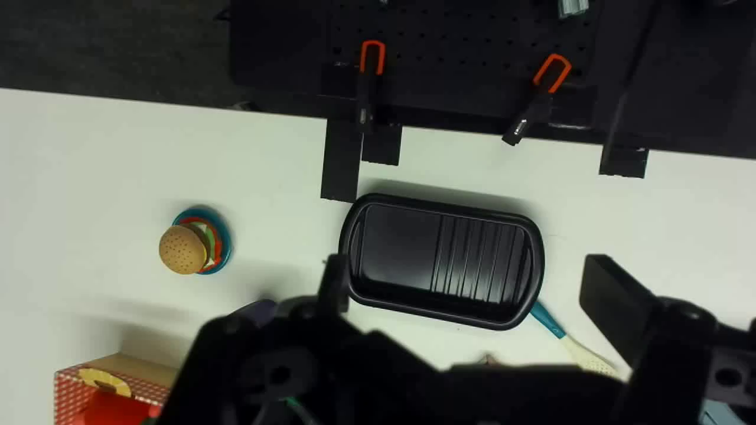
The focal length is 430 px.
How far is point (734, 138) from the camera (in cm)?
48.6
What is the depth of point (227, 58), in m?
1.43
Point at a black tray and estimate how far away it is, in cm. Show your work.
Pixel: (447, 258)
Edge pixels: (339, 245), (542, 278)
Size in pixels = sqrt((542 - 339)^2 + (278 - 245)^2) = 206 px
Actual size ≈ 26.0 cm
Depth = focal length * actual size / size in pixels = 430 * 26.0 / 206 = 54.3 cm
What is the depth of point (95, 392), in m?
0.67
